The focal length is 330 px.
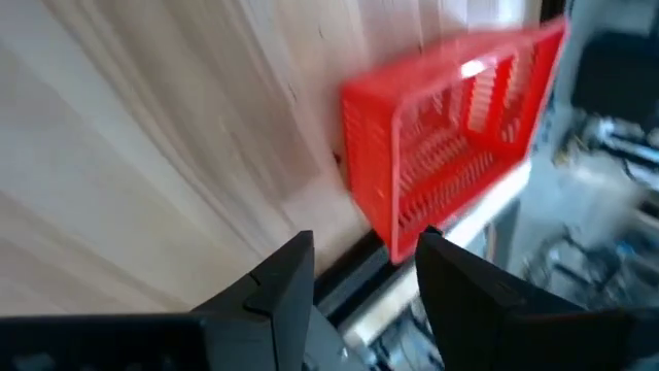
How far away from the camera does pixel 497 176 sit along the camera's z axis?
26.8cm

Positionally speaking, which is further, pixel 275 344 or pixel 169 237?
pixel 169 237

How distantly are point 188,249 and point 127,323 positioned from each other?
167 millimetres

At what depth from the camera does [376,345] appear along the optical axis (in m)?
0.346

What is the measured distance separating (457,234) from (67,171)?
39.7 centimetres

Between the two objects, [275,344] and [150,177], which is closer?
[275,344]

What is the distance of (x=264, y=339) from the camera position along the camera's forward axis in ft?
0.171

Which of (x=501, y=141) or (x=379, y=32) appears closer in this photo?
(x=379, y=32)

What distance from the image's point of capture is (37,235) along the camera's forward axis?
13.6cm

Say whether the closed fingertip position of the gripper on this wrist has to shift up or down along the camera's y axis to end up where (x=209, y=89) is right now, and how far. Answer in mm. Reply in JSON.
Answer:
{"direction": "up", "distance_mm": 63}

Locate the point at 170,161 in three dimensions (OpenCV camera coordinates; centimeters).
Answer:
(-7.8, -1.2, 15.7)

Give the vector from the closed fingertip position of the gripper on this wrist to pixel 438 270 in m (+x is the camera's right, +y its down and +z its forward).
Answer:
(0.016, 0.003, -0.023)

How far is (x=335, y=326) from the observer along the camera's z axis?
0.281 metres

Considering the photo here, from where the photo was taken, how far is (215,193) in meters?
0.181

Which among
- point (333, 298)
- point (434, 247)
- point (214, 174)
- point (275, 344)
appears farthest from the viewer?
point (333, 298)

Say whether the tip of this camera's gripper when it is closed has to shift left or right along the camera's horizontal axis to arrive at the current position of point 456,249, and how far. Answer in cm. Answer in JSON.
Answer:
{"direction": "right", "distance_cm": 2.2}

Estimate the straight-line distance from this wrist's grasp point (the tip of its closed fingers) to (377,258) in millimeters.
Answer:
183

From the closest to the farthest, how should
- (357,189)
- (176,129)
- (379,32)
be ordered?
(176,129)
(379,32)
(357,189)

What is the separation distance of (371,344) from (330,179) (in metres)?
0.199

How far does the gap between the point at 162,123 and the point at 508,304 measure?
0.479 feet

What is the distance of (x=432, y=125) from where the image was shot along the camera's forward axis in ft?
0.896

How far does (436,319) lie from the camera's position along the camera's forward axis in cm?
9.1

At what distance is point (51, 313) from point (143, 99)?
0.111m

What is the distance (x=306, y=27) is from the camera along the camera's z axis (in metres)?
0.167

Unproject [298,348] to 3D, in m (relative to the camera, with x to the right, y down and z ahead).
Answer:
(-0.009, 0.039, 0.080)

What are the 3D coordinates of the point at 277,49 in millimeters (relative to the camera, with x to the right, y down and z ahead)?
(-28, -67, 163)
